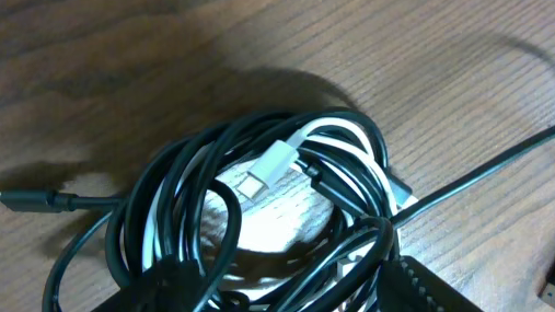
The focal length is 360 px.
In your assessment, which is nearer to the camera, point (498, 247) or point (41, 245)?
point (41, 245)

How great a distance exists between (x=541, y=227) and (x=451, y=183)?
0.078m

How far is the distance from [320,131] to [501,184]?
0.126 meters

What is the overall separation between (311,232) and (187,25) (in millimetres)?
107

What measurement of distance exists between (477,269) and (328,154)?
0.433 ft

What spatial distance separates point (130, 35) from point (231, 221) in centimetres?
8.0

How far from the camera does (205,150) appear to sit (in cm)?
12.8

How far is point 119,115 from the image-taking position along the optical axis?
140mm

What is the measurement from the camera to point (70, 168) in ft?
0.459

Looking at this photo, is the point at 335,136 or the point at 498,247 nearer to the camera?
the point at 335,136

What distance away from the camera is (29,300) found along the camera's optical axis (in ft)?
0.480

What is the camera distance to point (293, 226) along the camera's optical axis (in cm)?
16.8

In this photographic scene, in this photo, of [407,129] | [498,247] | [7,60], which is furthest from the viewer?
[498,247]

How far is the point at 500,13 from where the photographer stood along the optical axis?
173 millimetres

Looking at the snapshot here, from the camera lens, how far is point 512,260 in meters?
0.209

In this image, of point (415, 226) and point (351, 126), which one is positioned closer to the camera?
point (351, 126)

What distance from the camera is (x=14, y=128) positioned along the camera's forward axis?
13.3cm

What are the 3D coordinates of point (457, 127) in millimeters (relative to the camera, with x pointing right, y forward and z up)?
(93, 180, 15)

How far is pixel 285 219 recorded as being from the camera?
16.7 cm

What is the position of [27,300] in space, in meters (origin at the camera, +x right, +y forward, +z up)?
(-0.101, 0.146, -0.058)

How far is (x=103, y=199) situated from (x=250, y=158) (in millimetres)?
58

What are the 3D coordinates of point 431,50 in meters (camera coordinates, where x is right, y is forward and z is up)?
(0.074, 0.168, 0.051)

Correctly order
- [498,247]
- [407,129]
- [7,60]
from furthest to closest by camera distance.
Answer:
[498,247] > [407,129] > [7,60]
